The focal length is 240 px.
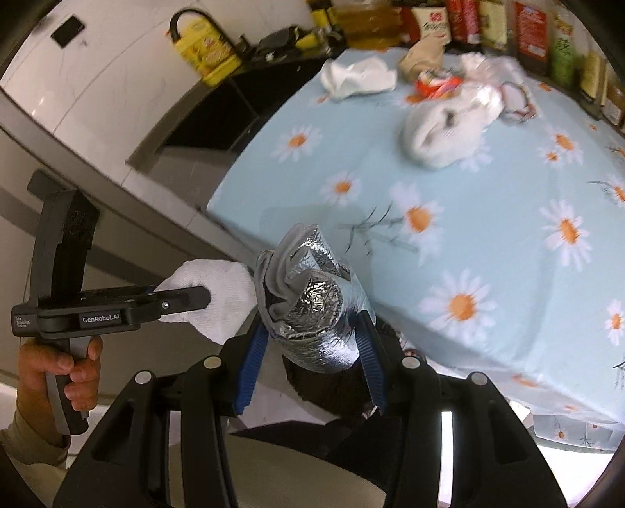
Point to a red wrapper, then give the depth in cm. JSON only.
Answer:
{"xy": [436, 84], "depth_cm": 18.2}

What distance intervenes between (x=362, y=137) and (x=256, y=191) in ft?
0.43

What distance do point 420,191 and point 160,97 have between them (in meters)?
0.75

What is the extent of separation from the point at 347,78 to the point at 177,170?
33.7 centimetres

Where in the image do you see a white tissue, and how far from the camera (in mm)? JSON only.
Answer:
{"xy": [358, 76], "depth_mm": 217}

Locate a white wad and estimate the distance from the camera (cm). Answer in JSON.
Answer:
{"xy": [445, 129], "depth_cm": 13.4}

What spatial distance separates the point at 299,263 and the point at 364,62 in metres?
0.30

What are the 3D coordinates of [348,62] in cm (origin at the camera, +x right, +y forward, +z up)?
(6.8, 31.4, 34.8)

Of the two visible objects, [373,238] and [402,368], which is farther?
[373,238]

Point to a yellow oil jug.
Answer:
[205, 42]

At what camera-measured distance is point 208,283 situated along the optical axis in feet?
0.61

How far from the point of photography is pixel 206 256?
92.0 cm

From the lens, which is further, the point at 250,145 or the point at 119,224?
the point at 119,224

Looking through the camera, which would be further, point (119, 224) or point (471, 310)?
point (119, 224)

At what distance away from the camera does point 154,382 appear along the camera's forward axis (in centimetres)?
6.0

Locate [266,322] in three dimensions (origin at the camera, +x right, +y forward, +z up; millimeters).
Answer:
(-19, 101, -27)

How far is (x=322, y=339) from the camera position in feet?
0.32

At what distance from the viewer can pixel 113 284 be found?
2.060 feet

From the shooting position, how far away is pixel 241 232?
9.92 inches

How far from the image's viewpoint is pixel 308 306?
98mm

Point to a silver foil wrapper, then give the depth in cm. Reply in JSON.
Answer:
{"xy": [312, 305], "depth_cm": 9.9}

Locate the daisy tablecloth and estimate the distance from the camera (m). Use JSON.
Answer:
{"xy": [468, 234], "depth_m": 0.154}

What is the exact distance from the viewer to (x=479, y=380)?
0.06m
